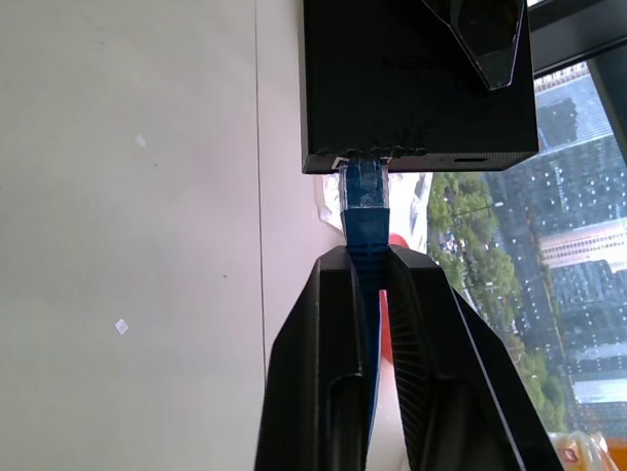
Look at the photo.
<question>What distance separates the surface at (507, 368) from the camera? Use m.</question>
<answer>Close to 0.064 metres.</answer>
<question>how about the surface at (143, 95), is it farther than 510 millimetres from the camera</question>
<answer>nope</answer>
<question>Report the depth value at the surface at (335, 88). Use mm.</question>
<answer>I'd say 92 millimetres.</answer>
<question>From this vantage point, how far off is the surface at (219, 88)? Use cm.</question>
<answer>Maybe 30.6 centimetres.</answer>
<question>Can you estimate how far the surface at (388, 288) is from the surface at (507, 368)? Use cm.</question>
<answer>I'd say 3.3 centimetres.</answer>
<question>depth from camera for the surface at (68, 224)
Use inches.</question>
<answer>Maybe 6.9 inches.</answer>
